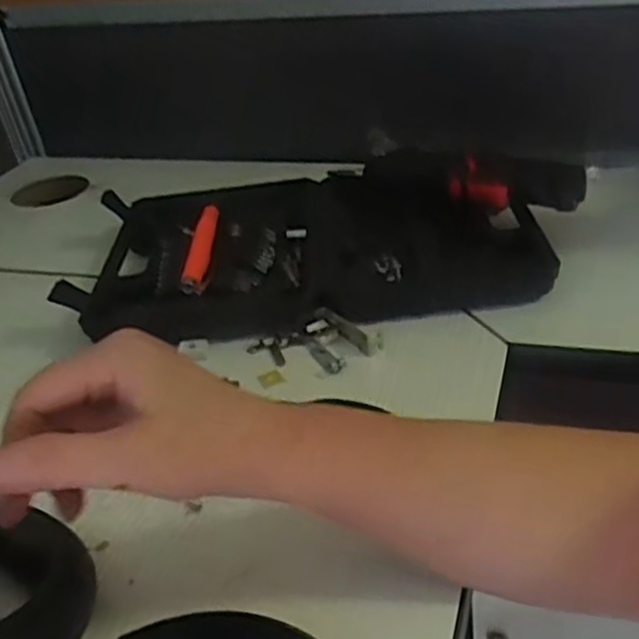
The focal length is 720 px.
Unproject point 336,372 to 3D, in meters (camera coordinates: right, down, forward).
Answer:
(0.011, 0.035, 0.473)

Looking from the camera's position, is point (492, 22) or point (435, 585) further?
point (492, 22)

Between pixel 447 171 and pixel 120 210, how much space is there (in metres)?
0.287

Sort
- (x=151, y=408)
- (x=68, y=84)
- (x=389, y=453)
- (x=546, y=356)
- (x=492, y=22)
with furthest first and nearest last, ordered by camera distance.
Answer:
(x=68, y=84)
(x=492, y=22)
(x=546, y=356)
(x=389, y=453)
(x=151, y=408)

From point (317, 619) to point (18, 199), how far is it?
61.3 cm

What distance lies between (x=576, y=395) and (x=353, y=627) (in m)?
0.240

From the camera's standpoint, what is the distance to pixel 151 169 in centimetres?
81.8

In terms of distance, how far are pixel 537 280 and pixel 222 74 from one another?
1.458 ft

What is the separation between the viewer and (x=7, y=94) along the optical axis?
34.06 inches

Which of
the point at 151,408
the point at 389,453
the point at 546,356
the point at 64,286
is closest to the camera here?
the point at 151,408

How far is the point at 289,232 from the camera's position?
60.6 cm

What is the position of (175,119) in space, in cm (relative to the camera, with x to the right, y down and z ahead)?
(-16.4, -23.0, 85.5)

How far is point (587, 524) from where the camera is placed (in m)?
0.301

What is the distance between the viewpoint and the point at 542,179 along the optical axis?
53.5 centimetres

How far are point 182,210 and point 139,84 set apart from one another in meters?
0.250

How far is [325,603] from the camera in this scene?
0.335 m

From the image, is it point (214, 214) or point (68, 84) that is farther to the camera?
point (68, 84)

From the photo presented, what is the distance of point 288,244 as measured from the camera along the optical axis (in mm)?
597

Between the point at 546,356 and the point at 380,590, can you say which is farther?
the point at 546,356

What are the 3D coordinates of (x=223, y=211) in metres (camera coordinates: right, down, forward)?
(-0.083, -0.094, 0.647)

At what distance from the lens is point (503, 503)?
0.997ft

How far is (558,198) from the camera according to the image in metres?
0.532

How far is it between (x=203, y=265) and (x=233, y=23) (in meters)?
0.294
